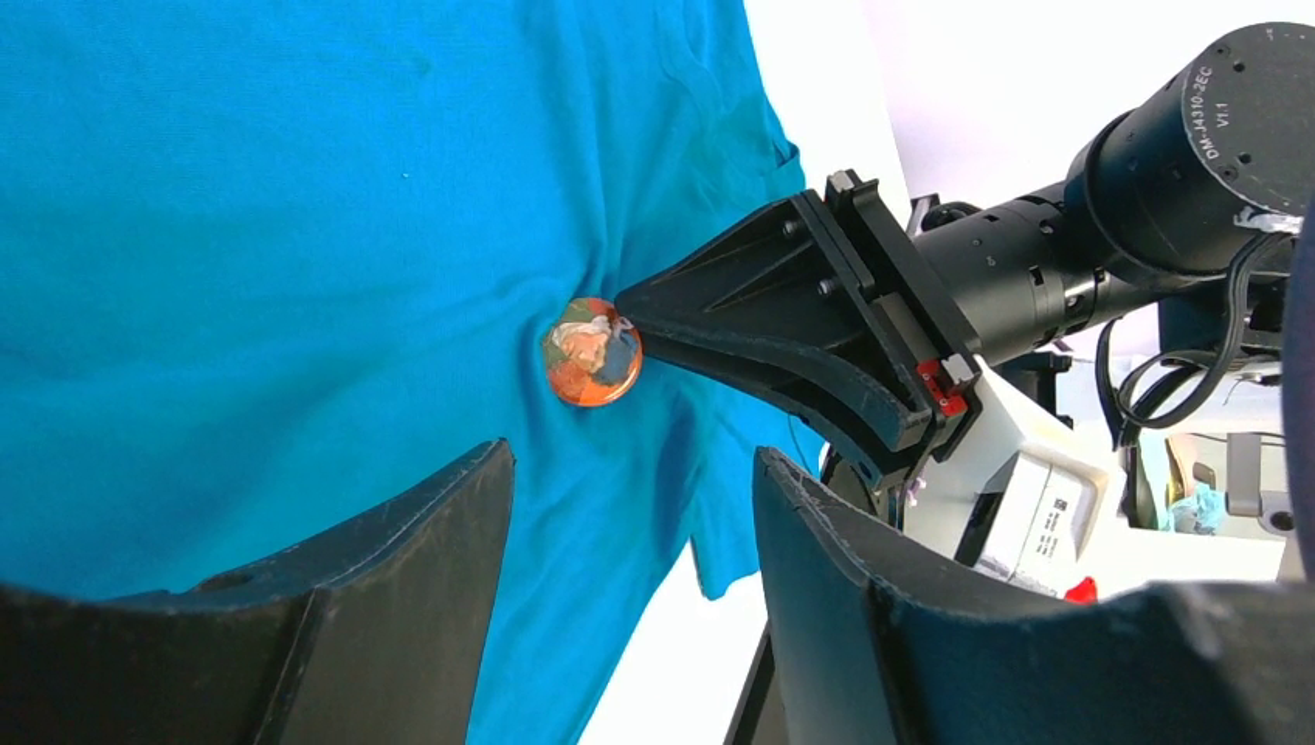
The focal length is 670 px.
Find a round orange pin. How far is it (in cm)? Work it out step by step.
Location: (591, 340)
Edges: (556, 321), (626, 391)
Size in pixels = sqrt((626 - 556)^2 + (391 - 321)^2) = 99 px
True size ≈ 4.0 cm
Distance from the camera = focal length * true size / size in pixels = 670 * 4.0 / 99 = 27.1 cm
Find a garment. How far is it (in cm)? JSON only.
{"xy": [326, 187], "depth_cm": 19.7}
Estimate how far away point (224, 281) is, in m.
0.174
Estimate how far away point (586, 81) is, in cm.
28.9
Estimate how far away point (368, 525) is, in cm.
9.5
